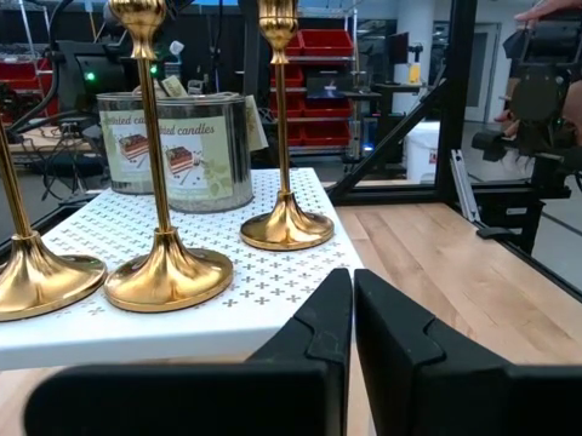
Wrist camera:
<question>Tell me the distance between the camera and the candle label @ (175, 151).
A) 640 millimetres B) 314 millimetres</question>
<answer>B)</answer>
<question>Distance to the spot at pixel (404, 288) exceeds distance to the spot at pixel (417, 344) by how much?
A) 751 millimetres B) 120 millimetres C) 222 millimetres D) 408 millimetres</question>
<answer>D)</answer>
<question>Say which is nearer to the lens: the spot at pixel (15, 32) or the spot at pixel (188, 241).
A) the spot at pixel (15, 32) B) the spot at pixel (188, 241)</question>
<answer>B)</answer>
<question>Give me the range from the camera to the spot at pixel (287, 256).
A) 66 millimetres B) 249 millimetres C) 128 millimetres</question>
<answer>B)</answer>
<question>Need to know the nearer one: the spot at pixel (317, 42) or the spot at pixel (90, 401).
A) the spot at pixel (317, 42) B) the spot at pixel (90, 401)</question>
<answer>B)</answer>
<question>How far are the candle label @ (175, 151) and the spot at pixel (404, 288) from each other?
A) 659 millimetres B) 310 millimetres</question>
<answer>B)</answer>
